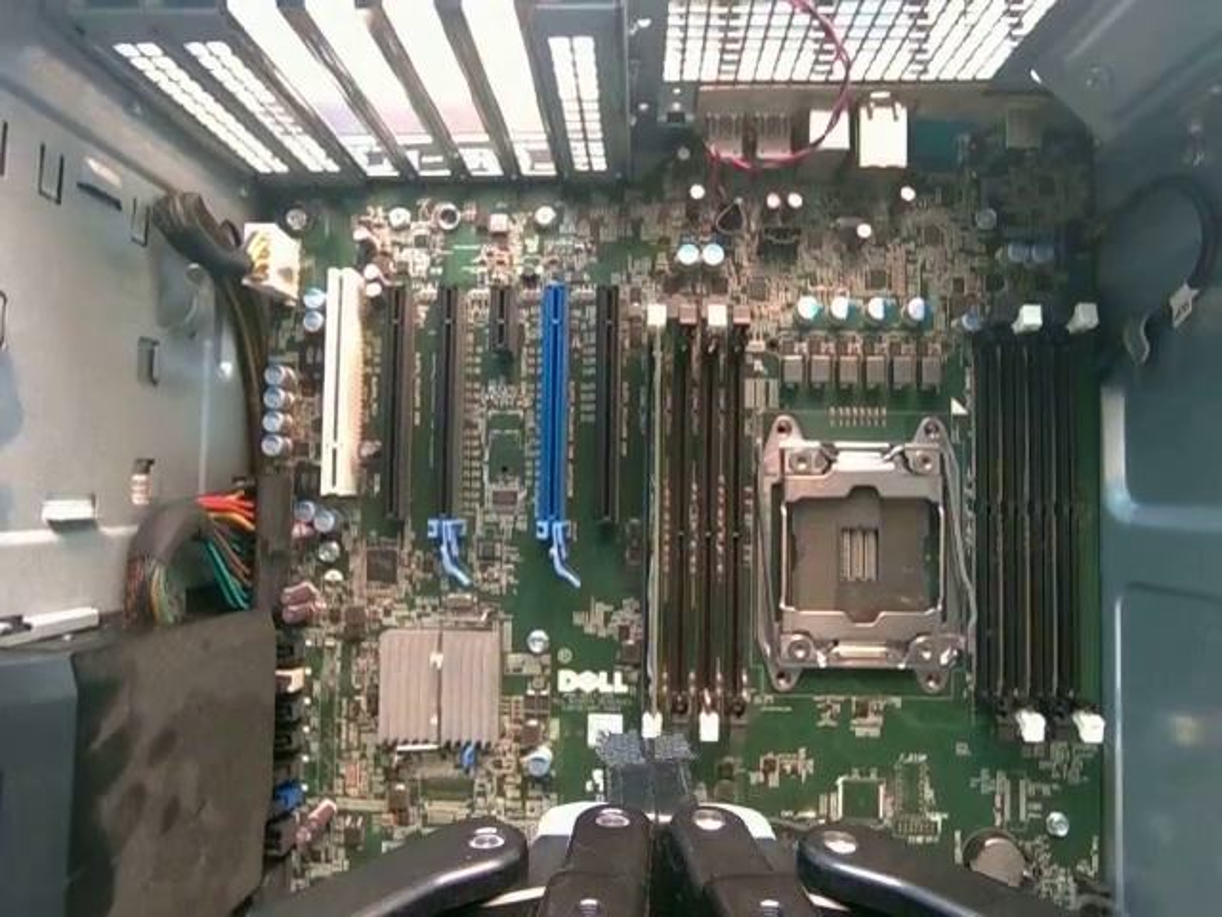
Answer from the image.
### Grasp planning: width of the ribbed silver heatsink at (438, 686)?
45 millimetres

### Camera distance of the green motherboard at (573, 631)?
287 millimetres

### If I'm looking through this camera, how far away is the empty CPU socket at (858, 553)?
283 millimetres

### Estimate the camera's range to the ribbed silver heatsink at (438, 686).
282 millimetres

